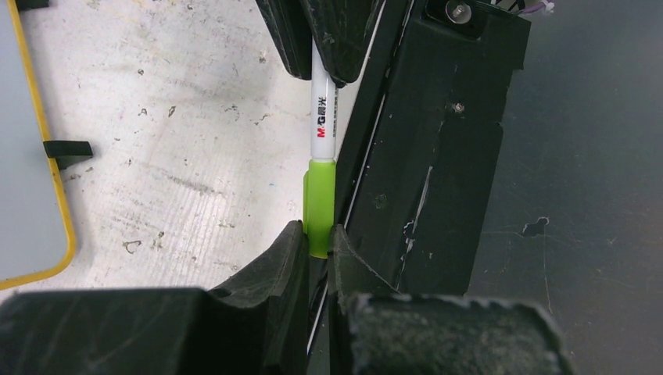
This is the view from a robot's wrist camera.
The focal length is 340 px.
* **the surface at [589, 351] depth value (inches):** 13.8
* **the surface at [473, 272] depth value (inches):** 13.2
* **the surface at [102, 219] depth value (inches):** 11.1
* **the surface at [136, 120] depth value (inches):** 11.6
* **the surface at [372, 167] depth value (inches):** 13.1
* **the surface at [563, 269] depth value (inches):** 14.0
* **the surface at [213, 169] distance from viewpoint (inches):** 11.9
